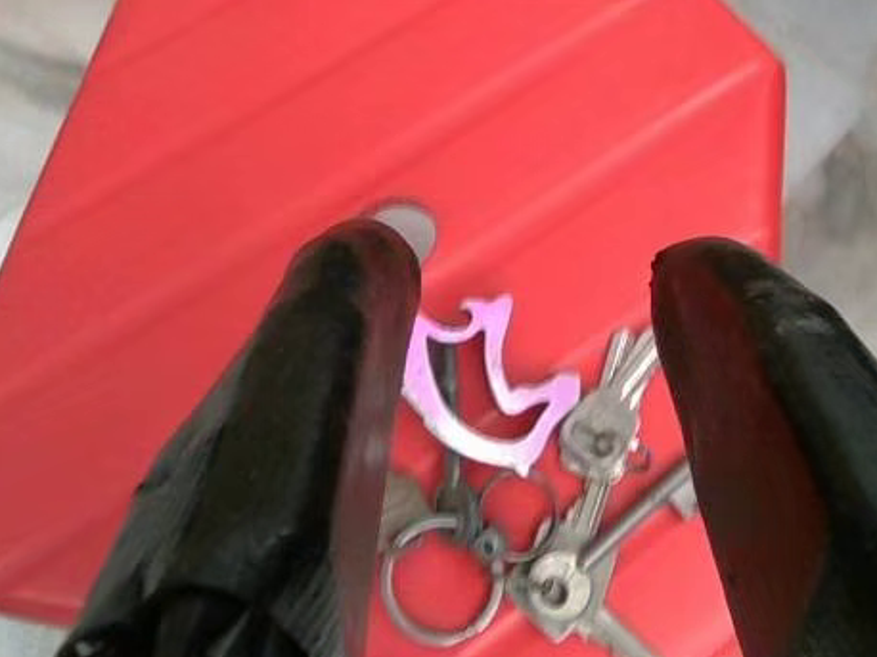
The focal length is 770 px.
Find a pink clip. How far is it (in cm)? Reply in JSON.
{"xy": [556, 393], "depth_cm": 22.2}
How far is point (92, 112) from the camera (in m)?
0.271
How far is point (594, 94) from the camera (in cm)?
26.9
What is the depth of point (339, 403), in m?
0.062
